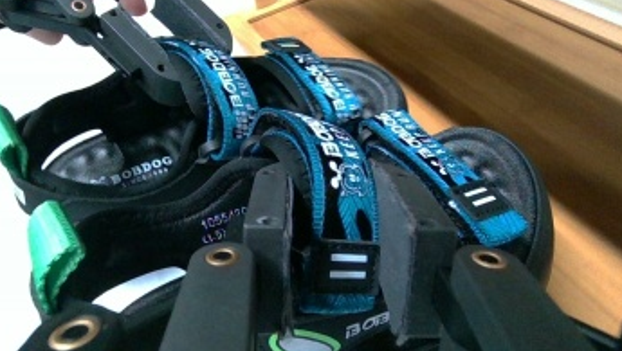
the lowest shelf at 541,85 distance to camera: 0.263 metres
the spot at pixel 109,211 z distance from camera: 0.103 metres
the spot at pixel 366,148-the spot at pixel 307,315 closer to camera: the spot at pixel 307,315
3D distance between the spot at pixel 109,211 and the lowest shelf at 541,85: 0.270 metres
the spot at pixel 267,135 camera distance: 0.115 metres
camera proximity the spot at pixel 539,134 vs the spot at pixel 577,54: the spot at pixel 539,134
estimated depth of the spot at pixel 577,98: 0.252 metres
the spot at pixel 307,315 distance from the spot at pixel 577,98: 0.249 metres
